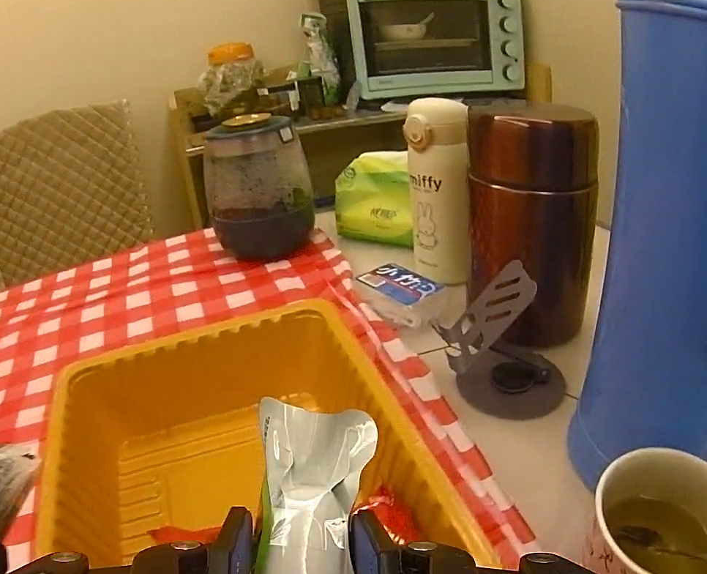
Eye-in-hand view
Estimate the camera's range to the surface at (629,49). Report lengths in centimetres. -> Approx. 23.4 centimetres.
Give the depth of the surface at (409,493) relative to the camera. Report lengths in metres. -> Approx. 0.269 metres.
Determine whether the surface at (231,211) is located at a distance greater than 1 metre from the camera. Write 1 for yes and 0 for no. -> 0
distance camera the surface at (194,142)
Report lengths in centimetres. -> Approx. 113.2 centimetres.
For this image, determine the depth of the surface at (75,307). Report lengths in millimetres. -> Approx. 594 millimetres.
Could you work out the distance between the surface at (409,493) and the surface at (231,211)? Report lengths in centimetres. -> Approx. 43.9 centimetres.
